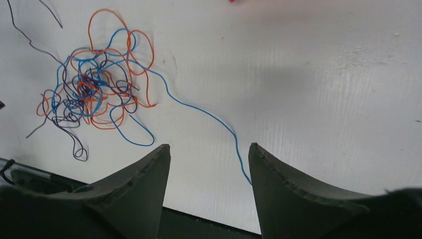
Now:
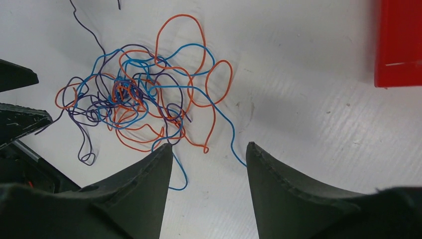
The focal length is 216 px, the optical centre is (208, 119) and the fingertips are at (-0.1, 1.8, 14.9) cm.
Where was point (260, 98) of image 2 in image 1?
[176, 50]
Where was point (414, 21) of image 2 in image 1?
out of view
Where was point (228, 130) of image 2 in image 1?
[165, 84]
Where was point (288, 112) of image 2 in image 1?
[198, 51]
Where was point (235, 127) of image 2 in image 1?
[169, 79]
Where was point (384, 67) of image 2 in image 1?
out of view
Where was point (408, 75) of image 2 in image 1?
out of view
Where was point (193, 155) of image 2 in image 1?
[151, 115]
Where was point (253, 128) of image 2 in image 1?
[181, 75]
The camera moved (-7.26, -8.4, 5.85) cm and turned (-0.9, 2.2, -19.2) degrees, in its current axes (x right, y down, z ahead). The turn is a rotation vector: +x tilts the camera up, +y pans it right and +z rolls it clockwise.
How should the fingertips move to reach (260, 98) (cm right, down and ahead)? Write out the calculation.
Same point in image 1: (176, 50)
Lens distortion: small
Corrected for the turn = (176, 50) rotated by (0.9, -2.2, 19.2) degrees = (193, 38)
Disparity in x = 193 - 260 = -67 px
Pixels from centre = 193 - 208 = -15 px
Depth = (focal length * move right - pixels from centre * move ahead) / disparity = (216 * (-7.26) - (-15) * 5.85) / (-67) = (-1568.16 - (-87.75)) / (-67) = -1480.41 / (-67) = 22.1 cm
Right of the camera = (x - centre x) * depth / focal length = (260 - 208) * 22.1 / 216 = 5.3 cm
Down from the camera = (y - centre y) * depth / focal length = (98 - 119) * 22.1 / 216 = -2.1 cm
From the fingertips = (right, down, depth) - fingertips = (5.3, -2.1, 22.1) - (-0.1, 1.8, 14.9) = (5.4, -3.9, 7.2) cm
Would closing now pinch that exact spot? no
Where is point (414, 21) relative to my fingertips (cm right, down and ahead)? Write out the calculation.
Same point in image 1: out of view, so can't triangulate
Depth by eye: about 13.0 cm
Right of the camera: about 12.8 cm
Down from the camera: about -6.0 cm
From the fingertips = (right, down, depth) - fingertips = (12.8, -6.0, 13.0) - (-0.1, 1.8, 14.9) = (12.9, -7.8, -1.9) cm
Would closing now pinch that exact spot? no
